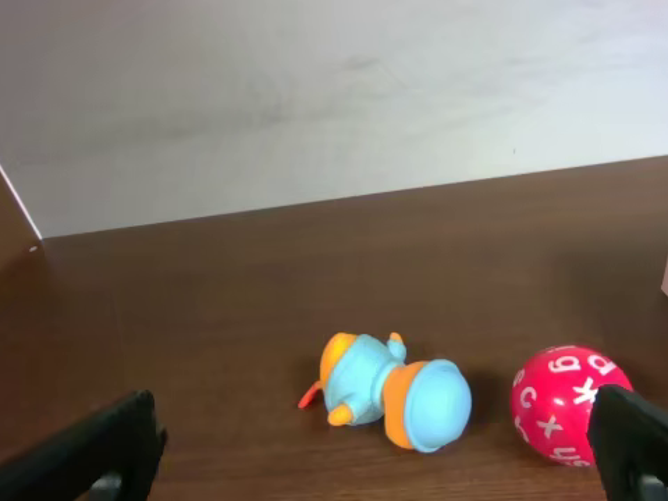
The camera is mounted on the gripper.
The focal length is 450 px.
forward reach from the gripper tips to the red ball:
11.3 centimetres
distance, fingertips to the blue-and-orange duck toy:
16.6 centimetres
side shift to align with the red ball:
right by 9.5 centimetres
